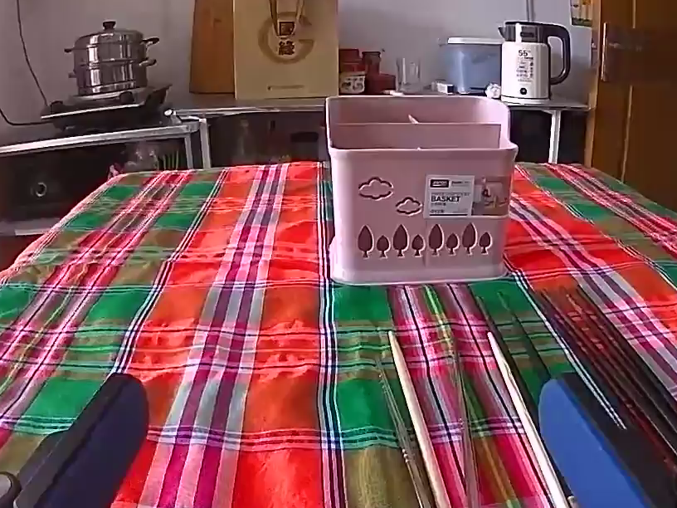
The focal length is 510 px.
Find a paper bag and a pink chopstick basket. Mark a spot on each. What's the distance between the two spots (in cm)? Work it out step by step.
Paper bag: pixel (284, 36), depth ≈ 141.4 cm
Pink chopstick basket: pixel (423, 168), depth ≈ 37.9 cm
Gap in the image plane ≈ 57.9 cm
Depth gap = 141.4 - 37.9 = 103.5 cm
Straight-line distance = √(gap in the image plane² + depth gap²) = √(57.9² + 103.5²) = 118.6 cm
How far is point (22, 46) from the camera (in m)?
1.44
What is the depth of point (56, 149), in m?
1.27
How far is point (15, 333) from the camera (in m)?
0.33
